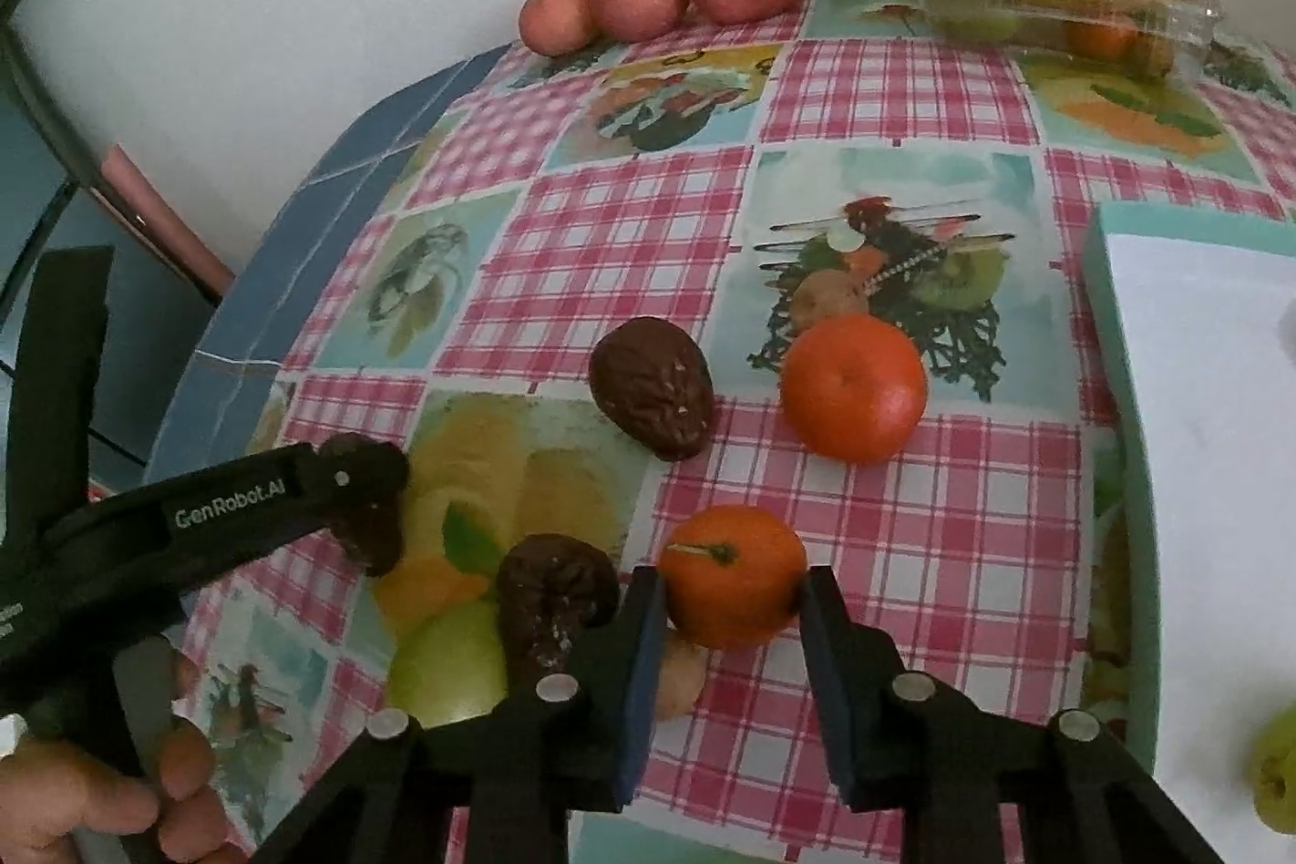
The orange fruit at (853,378): how wide? Tell me briefly.
=> To grasp the orange fruit at (853,378), the gripper must open about 0.038 m.
The orange fruit at (853,378) is how far from the camera? Tell me briefly.
=> The camera is separated from the orange fruit at (853,378) by 0.134 m.
